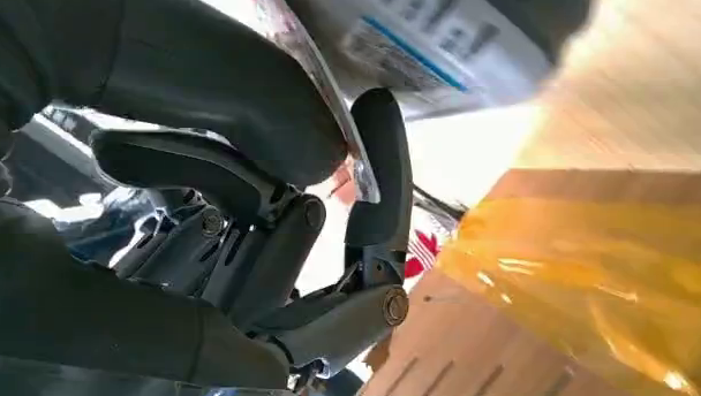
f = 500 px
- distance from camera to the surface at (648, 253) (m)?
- That's 0.127 m.
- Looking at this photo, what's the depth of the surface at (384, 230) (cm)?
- Looks like 12.7 cm.
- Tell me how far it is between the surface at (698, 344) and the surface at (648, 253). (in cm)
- The distance is about 3.1 cm.
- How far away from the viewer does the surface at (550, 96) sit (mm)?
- That's 144 mm.
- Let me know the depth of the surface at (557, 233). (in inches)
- Roughly 6.5 in from the viewpoint.
